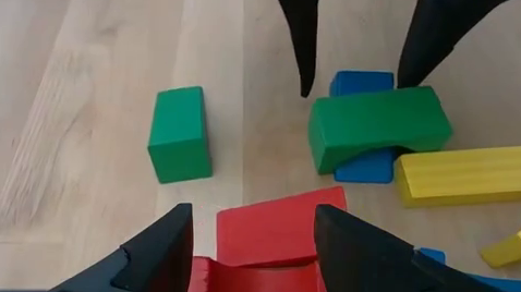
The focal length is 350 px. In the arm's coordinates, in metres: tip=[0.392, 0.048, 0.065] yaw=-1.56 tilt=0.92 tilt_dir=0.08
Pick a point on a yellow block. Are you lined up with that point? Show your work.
Yellow block: pixel (465, 177)
Going straight down, the gripper lands at: (258, 274)
Offset right in the picture ≈ 0.100 m
Offset up in the picture ≈ 0.042 m
Picture right, in the arm's axes = (cos(yaw), sin(yaw)) = (cos(-1.56), sin(-1.56)) = (0.011, -1.000)
Picture up, in the arm's axes = (-sin(yaw), cos(yaw)) = (1.000, 0.011)
Move = offset right × picture right + offset up × picture up = 0.100 × (0.011, -1.000) + 0.042 × (1.000, 0.011) = (0.043, -0.100) m
New position = tip + move = (0.392, 0.048) + (0.043, -0.100) = (0.435, -0.052) m
Distance to move = √(0.043² + (-0.100)²) = 0.109 m
Lined up (within 0.02 m)? 0.109 ≥ 0.02, so no
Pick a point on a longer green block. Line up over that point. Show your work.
Longer green block: pixel (364, 122)
Going straight down, the gripper lands at: (258, 274)
Offset right in the picture ≈ 0.055 m
Offset up in the picture ≈ 0.065 m
Picture right, in the arm's axes = (cos(yaw), sin(yaw)) = (cos(-1.56), sin(-1.56)) = (0.011, -1.000)
Picture up, in the arm's axes = (-sin(yaw), cos(yaw)) = (1.000, 0.011)
Move = offset right × picture right + offset up × picture up = 0.055 × (0.011, -1.000) + 0.065 × (1.000, 0.011) = (0.066, -0.054) m
New position = tip + move = (0.392, 0.048) + (0.066, -0.054) = (0.458, -0.006) m
Distance to move = √(0.066² + (-0.054)²) = 0.085 m
Lined up before moving (within 0.02 m)? 0.085 ≥ 0.02, so no
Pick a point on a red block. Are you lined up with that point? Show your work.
Red block: pixel (265, 229)
Going straight down, the gripper lands at: (258, 274)
Offset right in the picture ≈ 0.004 m
Offset up in the picture ≈ 0.021 m
Picture right, in the arm's axes = (cos(yaw), sin(yaw)) = (cos(-1.56), sin(-1.56)) = (0.011, -1.000)
Picture up, in the arm's axes = (-sin(yaw), cos(yaw)) = (1.000, 0.011)
Move = offset right × picture right + offset up × picture up = 0.004 × (0.011, -1.000) + 0.021 × (1.000, 0.011) = (0.021, -0.004) m
New position = tip + move = (0.392, 0.048) + (0.021, -0.004) = (0.413, 0.044) m
Distance to move = √(0.021² + (-0.004)²) = 0.021 m
Lined up (within 0.02 m)? 0.021 ≥ 0.02, so no
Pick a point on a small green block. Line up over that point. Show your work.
Small green block: pixel (178, 144)
Going straight down, the gripper lands at: (258, 274)
Offset right in the picture ≈ -0.037 m
Offset up in the picture ≈ 0.062 m
Picture right, in the arm's axes = (cos(yaw), sin(yaw)) = (cos(-1.56), sin(-1.56)) = (0.011, -1.000)
Picture up, in the arm's axes = (-sin(yaw), cos(yaw)) = (1.000, 0.011)
Move = offset right × picture right + offset up × picture up = -0.037 × (0.011, -1.000) + 0.062 × (1.000, 0.011) = (0.062, 0.038) m
New position = tip + move = (0.392, 0.048) + (0.062, 0.038) = (0.454, 0.086) m
Distance to move = √(0.062² + 0.038²) = 0.073 m
Lined up before moving (within 0.02 m)? 0.073 ≥ 0.02, so no
